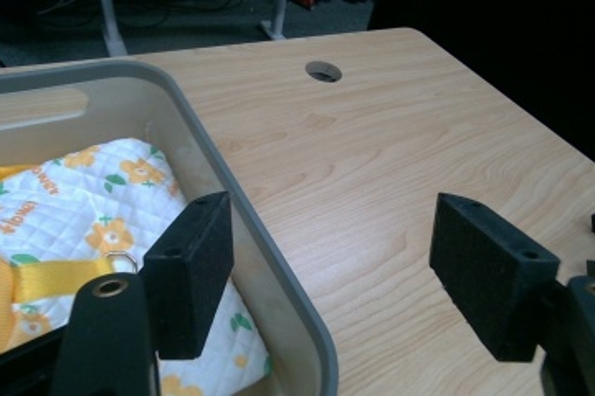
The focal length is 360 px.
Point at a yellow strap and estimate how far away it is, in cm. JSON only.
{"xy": [47, 278], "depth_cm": 19.1}
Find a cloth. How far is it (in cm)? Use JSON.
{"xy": [68, 210], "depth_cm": 22.4}
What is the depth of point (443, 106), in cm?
47.2
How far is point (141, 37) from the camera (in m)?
1.552
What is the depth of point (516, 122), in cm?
48.1
